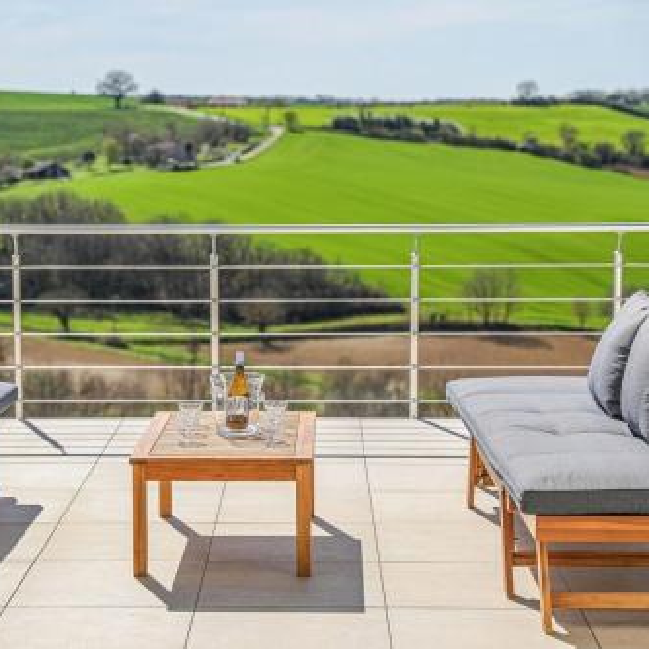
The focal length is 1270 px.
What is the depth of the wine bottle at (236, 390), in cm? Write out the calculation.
Endpoints: (240, 350), (235, 431)
Actual span ≈ 25.5 cm
Span in pixels = √((240 − 235)² + (431 − 350)²) = 81 px
Depth = focal length × actual span ÷ span in pixels = 1270 × 25.5 ÷ 81 = 399.8 cm
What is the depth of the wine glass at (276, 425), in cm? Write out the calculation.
Endpoints: (276, 399), (274, 446)
Actual span ≈ 14.6 cm
Span in pixels = √((276 − 274)² + (446 − 399)²) = 47 px
Depth = focal length × actual span ÷ span in pixels = 1270 × 14.6 ÷ 47 = 394.5 cm
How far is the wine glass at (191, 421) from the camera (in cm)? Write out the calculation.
Endpoints: (190, 401), (190, 446)
Actual span ≈ 14.0 cm
Span in pixels = 446 − 401 = 45 px
Depth = focal length × actual span ÷ span in pixels = 1270 × 14.0 ÷ 45 = 395.1 cm
